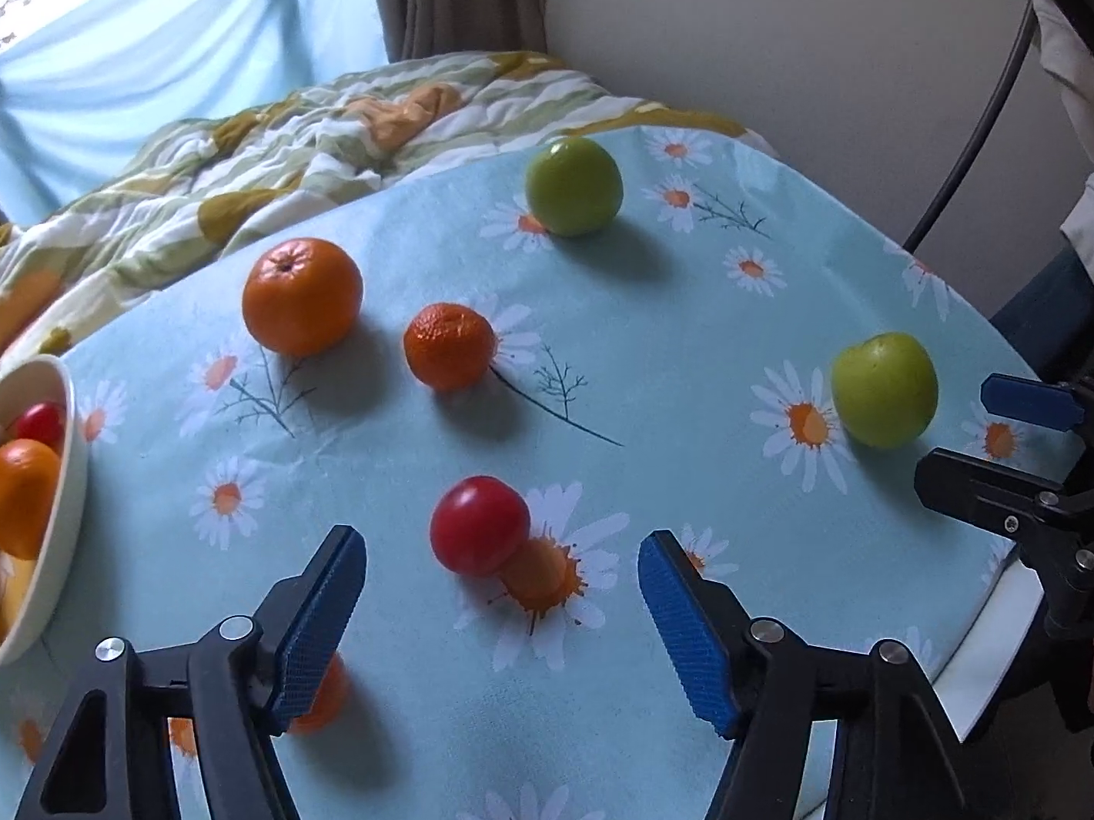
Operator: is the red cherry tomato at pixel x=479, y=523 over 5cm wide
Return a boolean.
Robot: False
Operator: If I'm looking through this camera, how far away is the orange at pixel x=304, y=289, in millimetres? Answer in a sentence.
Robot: Looking through the camera, the orange at pixel x=304, y=289 is about 183mm away.
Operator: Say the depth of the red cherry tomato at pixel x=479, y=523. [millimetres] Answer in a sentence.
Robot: The red cherry tomato at pixel x=479, y=523 sits 142mm from the camera.
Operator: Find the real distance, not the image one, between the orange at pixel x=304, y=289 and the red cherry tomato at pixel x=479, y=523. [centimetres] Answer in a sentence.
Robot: The distance from the orange at pixel x=304, y=289 to the red cherry tomato at pixel x=479, y=523 is 12.1cm.
